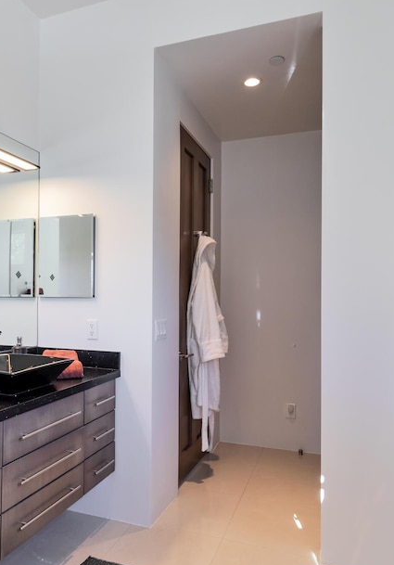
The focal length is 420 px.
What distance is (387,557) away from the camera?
1.88 meters

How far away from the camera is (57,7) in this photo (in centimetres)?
250

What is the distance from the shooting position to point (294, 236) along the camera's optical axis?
11.6 feet

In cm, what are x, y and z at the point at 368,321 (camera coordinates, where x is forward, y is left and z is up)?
(195, -79, -18)

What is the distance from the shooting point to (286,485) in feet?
9.20

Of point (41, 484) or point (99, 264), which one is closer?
point (41, 484)

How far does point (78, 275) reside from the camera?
244cm

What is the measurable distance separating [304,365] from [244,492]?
3.81 ft

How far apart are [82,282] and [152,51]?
4.41 ft

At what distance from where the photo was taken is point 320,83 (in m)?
2.68

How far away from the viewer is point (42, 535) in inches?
85.0

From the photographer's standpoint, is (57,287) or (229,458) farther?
(229,458)

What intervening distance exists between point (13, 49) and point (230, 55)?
1.25m

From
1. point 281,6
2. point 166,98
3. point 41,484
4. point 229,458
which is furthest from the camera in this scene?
point 229,458

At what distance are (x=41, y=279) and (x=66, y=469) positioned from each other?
3.83 feet

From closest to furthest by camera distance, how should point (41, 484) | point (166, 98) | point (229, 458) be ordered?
point (41, 484) → point (166, 98) → point (229, 458)

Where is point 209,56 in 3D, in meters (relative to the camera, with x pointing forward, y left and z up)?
(2.38, -0.07, 1.28)

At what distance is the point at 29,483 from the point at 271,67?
2491mm

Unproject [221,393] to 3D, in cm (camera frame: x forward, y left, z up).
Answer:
(365, -21, -98)

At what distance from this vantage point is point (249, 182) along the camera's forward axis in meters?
3.66

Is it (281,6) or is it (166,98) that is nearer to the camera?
(281,6)

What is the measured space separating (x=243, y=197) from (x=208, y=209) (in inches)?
18.0

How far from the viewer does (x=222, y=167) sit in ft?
12.3
